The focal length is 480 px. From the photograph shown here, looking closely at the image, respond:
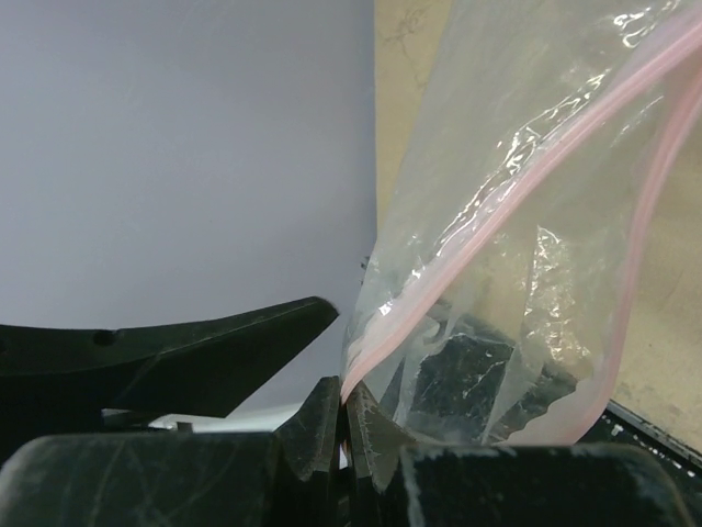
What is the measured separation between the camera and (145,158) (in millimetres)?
568

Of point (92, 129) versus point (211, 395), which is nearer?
point (211, 395)

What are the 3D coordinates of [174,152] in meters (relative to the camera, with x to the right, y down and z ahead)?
(-0.214, -0.135, 0.578)

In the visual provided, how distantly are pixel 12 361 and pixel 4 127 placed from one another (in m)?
0.49

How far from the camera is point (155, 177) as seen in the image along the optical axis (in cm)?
57.8

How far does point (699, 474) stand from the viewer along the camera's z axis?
0.29 metres

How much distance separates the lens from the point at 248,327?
0.17 metres

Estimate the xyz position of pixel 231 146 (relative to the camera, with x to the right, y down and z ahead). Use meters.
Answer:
(-0.150, -0.147, 0.601)

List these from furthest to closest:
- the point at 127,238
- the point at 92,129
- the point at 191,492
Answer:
the point at 127,238 > the point at 92,129 > the point at 191,492

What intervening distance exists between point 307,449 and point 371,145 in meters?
0.61

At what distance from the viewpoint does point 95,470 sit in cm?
3.1

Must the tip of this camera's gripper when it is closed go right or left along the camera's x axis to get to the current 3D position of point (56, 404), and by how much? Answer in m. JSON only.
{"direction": "left", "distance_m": 0.095}

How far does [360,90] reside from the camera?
2.087ft

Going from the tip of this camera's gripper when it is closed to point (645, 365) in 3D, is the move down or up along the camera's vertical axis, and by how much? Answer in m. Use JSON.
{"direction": "down", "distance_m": 0.030}

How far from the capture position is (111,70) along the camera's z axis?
1.738 ft

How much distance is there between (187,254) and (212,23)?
0.28 meters

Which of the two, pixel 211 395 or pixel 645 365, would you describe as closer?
pixel 211 395

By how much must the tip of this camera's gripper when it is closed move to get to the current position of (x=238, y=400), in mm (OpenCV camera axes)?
(-43, 18, 47)

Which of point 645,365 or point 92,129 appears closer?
point 645,365

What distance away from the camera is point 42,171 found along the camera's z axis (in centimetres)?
53.3

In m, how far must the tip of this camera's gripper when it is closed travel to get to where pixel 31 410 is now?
0.10

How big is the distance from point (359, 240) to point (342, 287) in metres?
0.07

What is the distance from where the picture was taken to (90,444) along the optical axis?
0.03 meters

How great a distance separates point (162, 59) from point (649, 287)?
21.11 inches

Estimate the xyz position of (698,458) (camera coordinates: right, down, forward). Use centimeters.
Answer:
(21.3, 12.0, 28.7)

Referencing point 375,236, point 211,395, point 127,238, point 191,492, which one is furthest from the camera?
point 375,236

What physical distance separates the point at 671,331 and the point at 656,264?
43 millimetres
